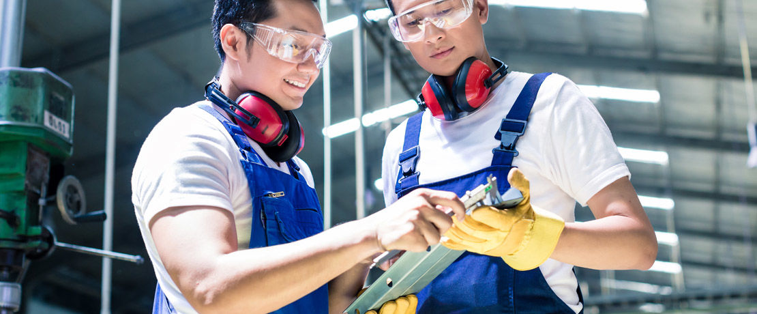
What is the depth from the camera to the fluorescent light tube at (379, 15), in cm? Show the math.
Opposite edges: (363, 17), (391, 12)
Actual size across the view ≈ 35.4 cm
Size in pixels = √((391 − 363)² + (17 − 12)²) = 28 px
Focal length ≈ 730 px
Distance = focal length × actual size / size in pixels = 730 × 35.4 / 28 = 922.9 cm
